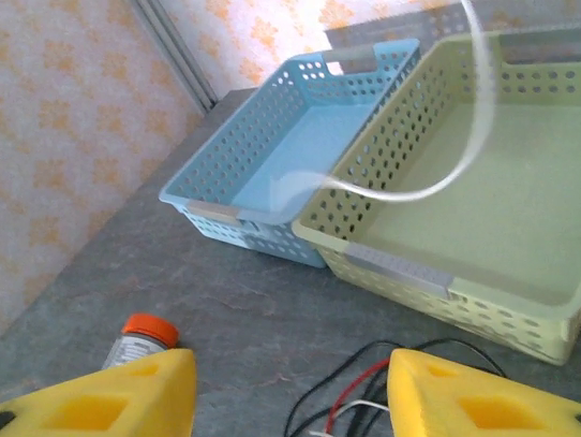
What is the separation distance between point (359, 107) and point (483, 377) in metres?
0.541

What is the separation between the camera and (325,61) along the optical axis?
22.39 inches

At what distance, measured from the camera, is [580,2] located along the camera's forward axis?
440 mm

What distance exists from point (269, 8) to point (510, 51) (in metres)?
0.383

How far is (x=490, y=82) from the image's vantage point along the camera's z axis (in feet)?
1.472

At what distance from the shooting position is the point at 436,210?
1.301 feet

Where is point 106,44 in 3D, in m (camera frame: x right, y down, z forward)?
(-0.320, -0.303, 0.720)

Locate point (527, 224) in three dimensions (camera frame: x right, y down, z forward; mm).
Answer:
(197, 5, 345)

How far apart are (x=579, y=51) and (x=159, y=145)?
686mm

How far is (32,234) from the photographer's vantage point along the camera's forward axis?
66.6 cm

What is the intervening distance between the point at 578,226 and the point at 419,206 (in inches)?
5.17

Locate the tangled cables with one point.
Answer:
[346,419]

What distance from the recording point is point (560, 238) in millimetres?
324

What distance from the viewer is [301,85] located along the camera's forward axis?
2.022ft

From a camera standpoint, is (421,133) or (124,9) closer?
(421,133)

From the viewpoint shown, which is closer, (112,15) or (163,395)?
(163,395)

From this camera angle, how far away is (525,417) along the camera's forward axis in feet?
0.220

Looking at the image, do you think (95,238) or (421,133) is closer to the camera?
(421,133)
